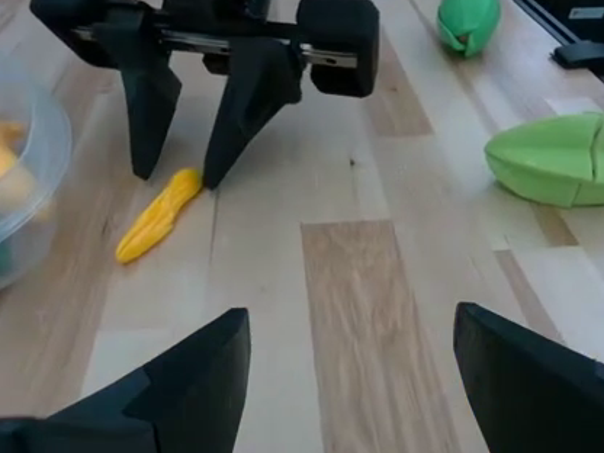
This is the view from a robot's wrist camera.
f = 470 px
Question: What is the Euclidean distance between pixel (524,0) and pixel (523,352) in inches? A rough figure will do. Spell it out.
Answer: twenty inches

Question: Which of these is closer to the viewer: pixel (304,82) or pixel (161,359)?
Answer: pixel (161,359)

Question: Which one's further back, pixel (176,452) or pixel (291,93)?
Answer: pixel (291,93)

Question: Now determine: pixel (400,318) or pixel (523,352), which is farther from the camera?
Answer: pixel (400,318)

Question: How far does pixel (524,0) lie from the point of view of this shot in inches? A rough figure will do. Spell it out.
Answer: nineteen inches

